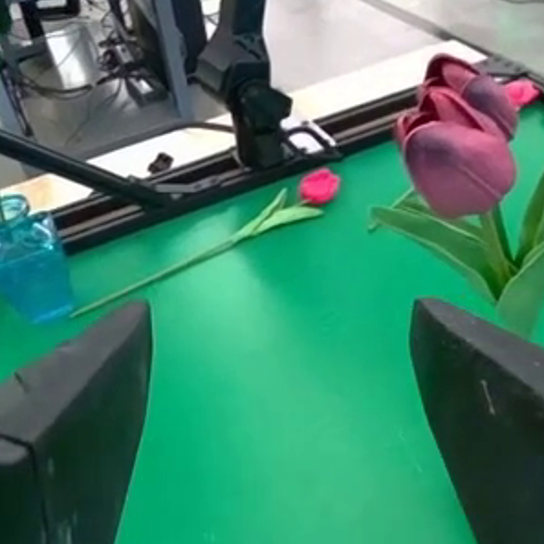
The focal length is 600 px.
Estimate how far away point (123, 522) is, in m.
0.432
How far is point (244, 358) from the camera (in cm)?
53.2
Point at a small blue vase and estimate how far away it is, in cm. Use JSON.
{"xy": [24, 250], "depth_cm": 56.0}
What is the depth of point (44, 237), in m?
0.567
